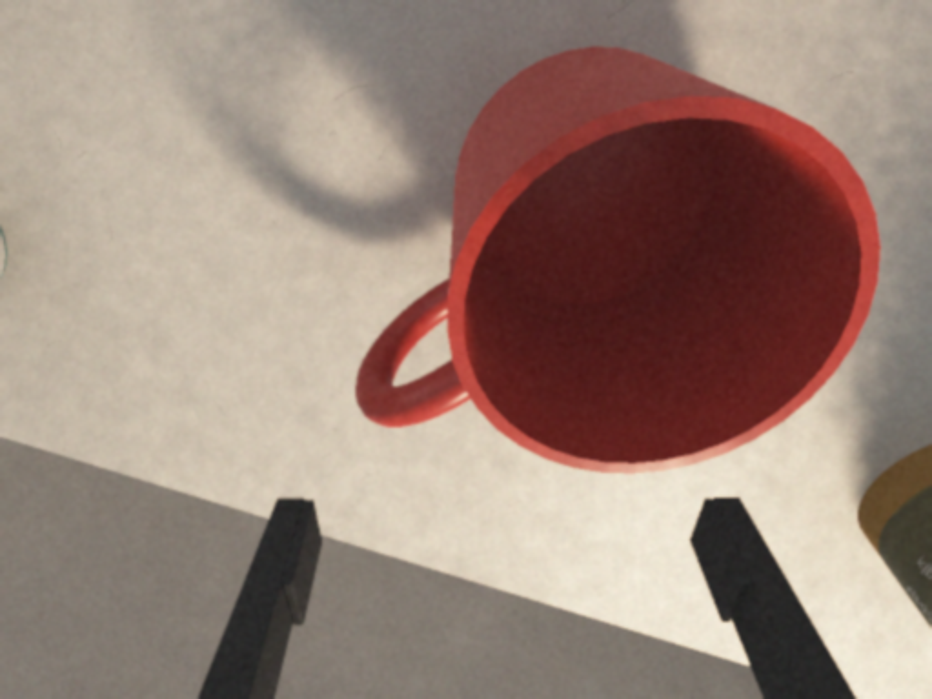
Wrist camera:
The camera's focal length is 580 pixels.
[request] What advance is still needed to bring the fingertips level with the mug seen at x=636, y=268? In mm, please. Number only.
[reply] 87
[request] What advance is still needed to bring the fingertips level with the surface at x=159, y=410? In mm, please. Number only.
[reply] 91
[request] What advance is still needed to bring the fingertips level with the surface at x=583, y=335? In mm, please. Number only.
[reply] 67
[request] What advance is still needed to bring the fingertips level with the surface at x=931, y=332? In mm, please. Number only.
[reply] 88
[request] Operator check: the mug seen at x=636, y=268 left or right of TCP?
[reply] right
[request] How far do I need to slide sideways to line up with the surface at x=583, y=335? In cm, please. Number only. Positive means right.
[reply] 2.7
